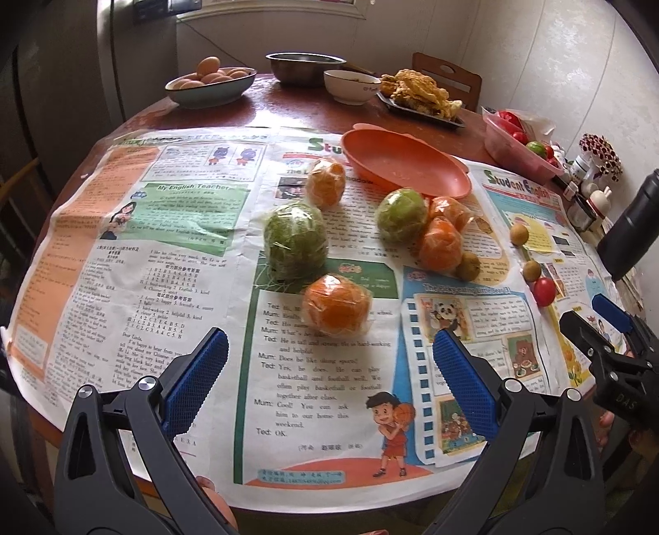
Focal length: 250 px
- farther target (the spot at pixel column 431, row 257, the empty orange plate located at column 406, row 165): the empty orange plate located at column 406, row 165
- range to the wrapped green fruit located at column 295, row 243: 15.2 cm
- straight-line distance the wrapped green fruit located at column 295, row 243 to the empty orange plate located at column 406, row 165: 21.5 cm
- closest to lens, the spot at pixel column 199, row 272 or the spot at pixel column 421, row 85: the spot at pixel column 199, row 272
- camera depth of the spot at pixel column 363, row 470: 10.6 cm
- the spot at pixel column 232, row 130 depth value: 29.1 cm
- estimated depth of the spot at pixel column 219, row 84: 31.8 cm
